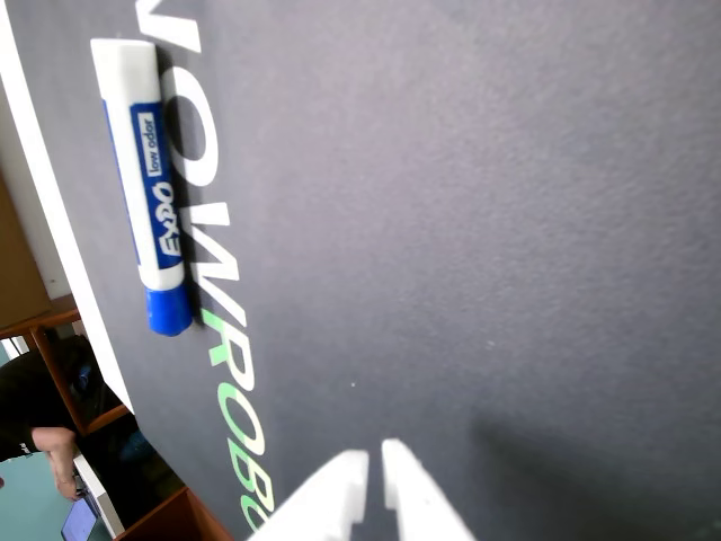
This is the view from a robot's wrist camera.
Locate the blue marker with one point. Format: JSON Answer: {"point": [147, 186]}
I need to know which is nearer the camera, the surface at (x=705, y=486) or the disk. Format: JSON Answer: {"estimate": null}
